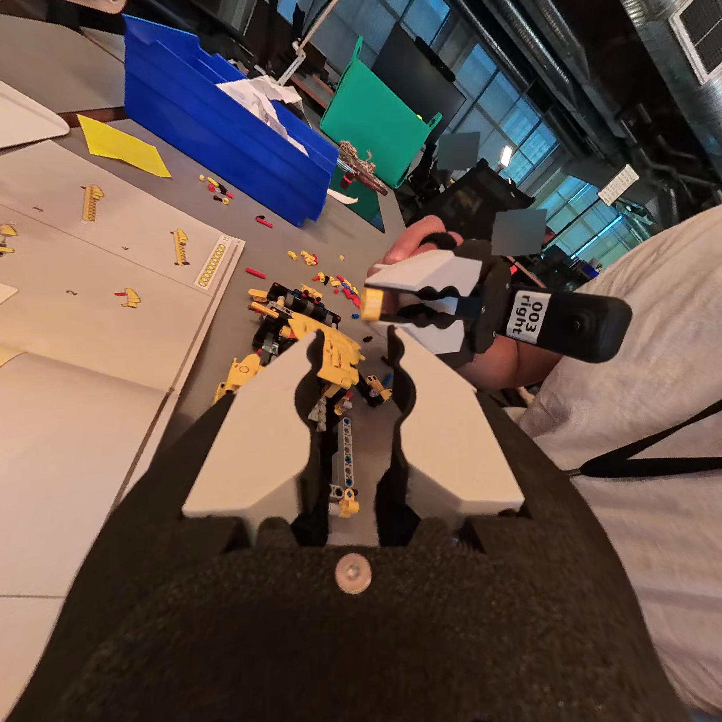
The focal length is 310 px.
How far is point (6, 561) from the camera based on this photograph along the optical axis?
0.12 meters

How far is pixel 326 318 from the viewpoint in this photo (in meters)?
0.34

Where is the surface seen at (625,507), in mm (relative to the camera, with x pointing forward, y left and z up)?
(306, -261, -144)

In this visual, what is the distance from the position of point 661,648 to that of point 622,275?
1.186 feet

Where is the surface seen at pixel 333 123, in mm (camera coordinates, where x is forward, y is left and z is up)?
(1223, 109, 947)

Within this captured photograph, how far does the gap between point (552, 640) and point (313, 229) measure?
23.16 inches

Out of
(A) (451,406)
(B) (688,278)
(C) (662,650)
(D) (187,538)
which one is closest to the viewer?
(D) (187,538)

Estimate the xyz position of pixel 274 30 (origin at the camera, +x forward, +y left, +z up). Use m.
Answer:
(2.490, 0.705, 2.690)

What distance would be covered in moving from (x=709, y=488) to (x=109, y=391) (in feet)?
1.47

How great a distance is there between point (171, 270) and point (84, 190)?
0.11 metres

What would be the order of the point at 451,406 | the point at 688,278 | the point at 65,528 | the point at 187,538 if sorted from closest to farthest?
the point at 187,538 < the point at 451,406 < the point at 65,528 < the point at 688,278

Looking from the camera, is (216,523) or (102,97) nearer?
(216,523)

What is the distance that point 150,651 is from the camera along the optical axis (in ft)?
0.14

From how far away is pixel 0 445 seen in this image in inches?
4.97

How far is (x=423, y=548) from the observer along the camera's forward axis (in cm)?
5.3

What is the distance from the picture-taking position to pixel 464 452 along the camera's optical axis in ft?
0.25

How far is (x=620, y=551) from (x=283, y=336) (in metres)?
0.38

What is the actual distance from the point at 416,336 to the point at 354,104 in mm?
1395

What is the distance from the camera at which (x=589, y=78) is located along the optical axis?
4.06 meters

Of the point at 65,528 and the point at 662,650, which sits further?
the point at 662,650

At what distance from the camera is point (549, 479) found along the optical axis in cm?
6.9

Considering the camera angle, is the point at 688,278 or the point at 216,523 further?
the point at 688,278

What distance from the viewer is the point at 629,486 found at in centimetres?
30.9
